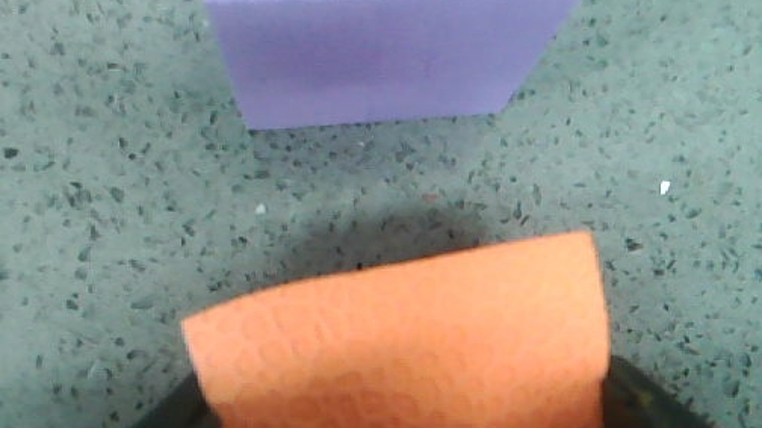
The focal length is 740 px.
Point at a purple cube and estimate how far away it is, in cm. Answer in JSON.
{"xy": [356, 14], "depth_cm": 11.9}
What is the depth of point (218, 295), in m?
0.162
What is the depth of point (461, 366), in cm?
10.2
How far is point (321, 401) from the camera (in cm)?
9.9
